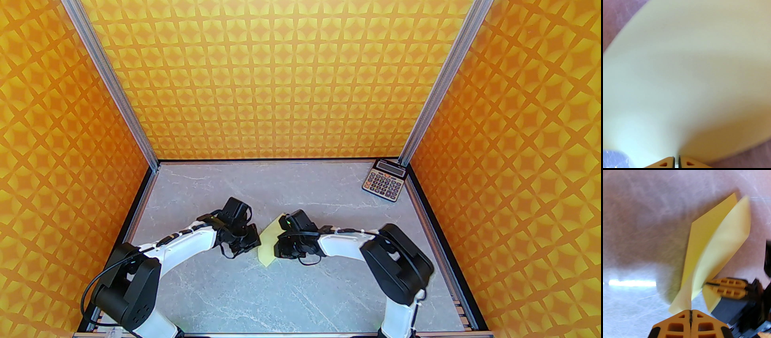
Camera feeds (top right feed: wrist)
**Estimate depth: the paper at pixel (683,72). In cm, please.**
The paper at pixel (683,72) sits about 8.8 centimetres away.

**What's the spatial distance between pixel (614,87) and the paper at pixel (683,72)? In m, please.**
Somewhere around 0.089 metres.

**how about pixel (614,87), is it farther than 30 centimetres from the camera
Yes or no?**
No.

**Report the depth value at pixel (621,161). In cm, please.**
Around 14.4 centimetres.

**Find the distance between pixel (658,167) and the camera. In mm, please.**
The camera is 66 millimetres from pixel (658,167).

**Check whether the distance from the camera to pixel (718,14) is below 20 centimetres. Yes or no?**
Yes.

